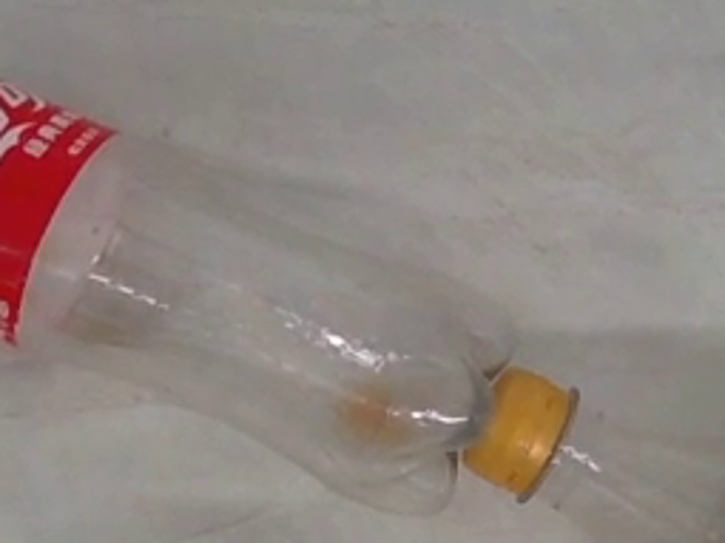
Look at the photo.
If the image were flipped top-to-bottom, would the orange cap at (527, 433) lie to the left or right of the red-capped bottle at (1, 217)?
right
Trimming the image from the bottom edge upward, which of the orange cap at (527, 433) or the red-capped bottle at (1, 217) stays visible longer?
the red-capped bottle
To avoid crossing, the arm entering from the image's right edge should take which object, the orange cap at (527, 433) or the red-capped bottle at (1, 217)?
the orange cap
